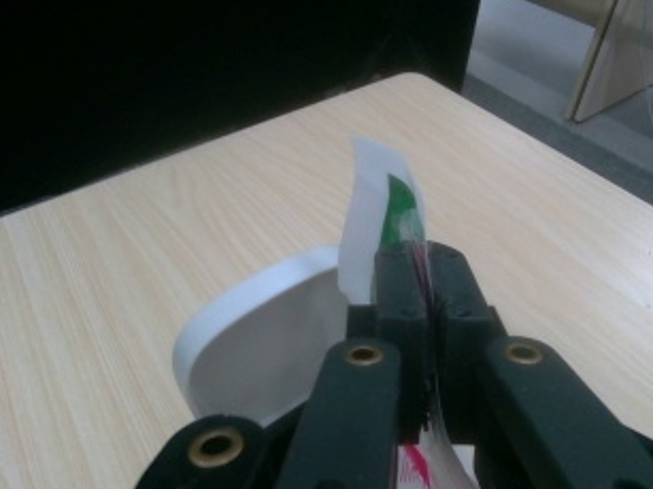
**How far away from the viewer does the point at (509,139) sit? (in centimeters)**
48.2 cm, roughly.

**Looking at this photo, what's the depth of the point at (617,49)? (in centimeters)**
About 142.2 cm.

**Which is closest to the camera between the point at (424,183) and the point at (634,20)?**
The nearer one is the point at (424,183).

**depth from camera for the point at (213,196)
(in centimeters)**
43.7 cm from the camera.

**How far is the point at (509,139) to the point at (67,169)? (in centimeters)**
Roughly 76.0 cm.

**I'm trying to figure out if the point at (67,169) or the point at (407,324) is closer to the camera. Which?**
The point at (407,324) is nearer.

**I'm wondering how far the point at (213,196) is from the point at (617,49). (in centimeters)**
About 156.1 cm.

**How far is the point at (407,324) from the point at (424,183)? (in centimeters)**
Best guess: 37.7 cm.

